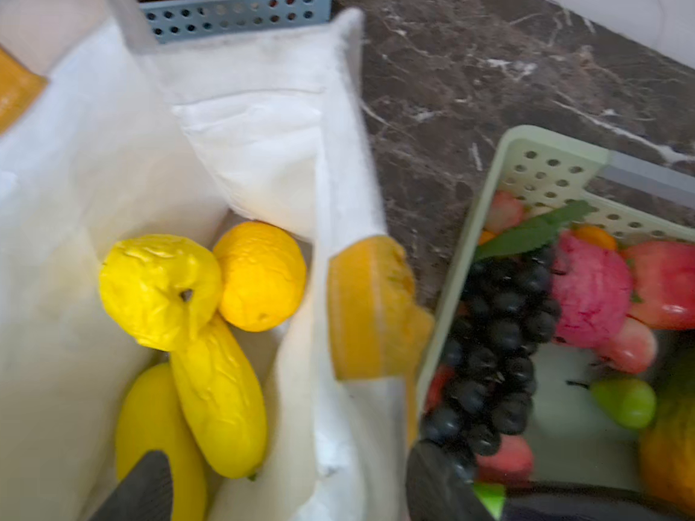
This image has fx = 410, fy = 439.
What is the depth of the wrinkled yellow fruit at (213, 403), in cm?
25.3
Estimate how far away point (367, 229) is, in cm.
12.4
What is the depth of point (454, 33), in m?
0.405
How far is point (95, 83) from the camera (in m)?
0.194
